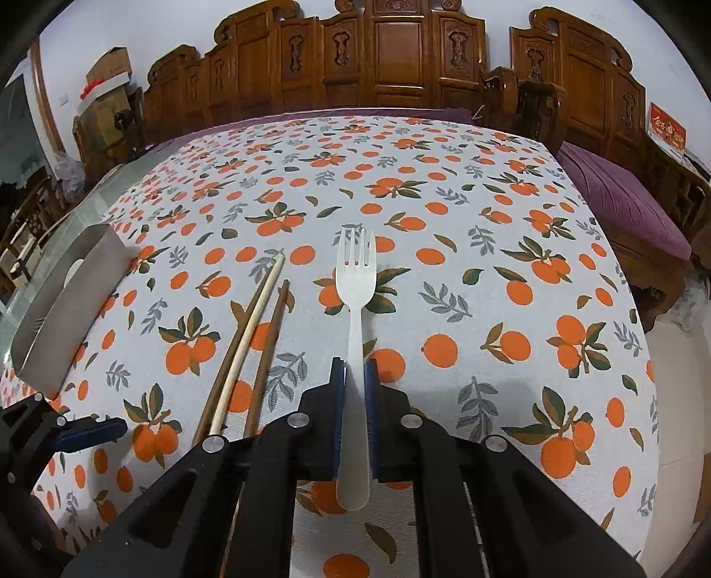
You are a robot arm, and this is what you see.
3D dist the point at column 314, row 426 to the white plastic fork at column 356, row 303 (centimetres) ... 9.1
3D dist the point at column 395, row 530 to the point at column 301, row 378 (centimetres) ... 9.7
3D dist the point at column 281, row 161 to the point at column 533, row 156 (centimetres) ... 39.7
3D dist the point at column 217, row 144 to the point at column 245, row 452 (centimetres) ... 62.6
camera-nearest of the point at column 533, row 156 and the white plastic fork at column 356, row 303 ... white plastic fork at column 356, row 303
